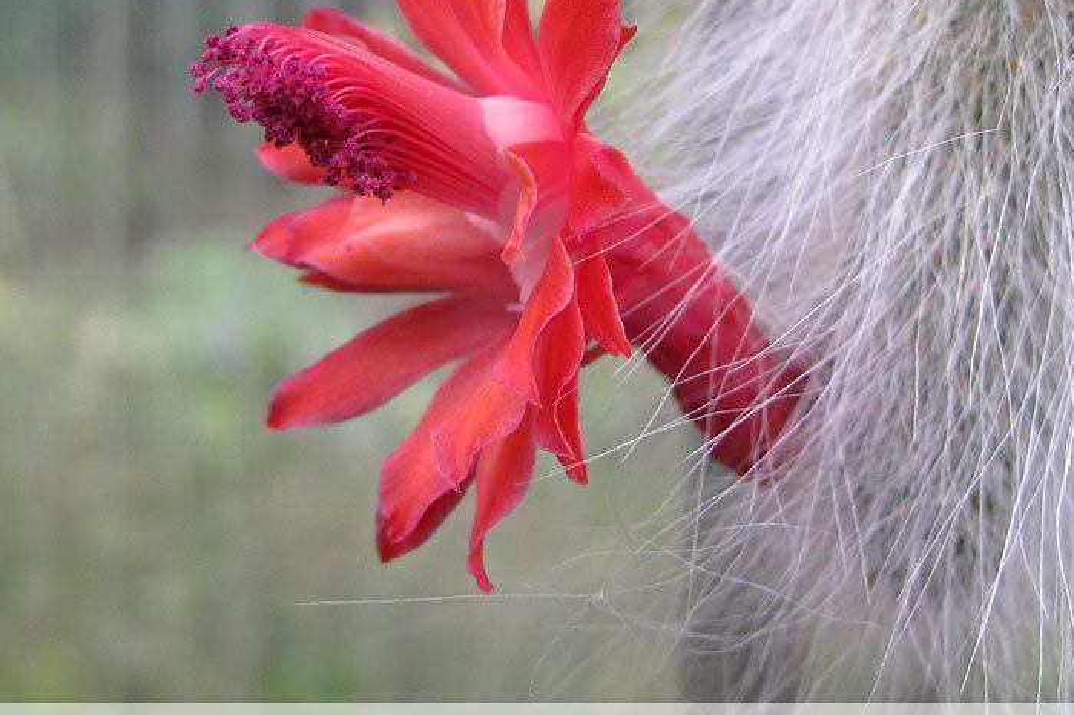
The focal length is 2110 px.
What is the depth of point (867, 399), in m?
0.211
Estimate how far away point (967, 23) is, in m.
0.206
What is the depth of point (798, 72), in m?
0.220
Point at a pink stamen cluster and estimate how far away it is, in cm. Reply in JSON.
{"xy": [296, 112], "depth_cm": 19.6}
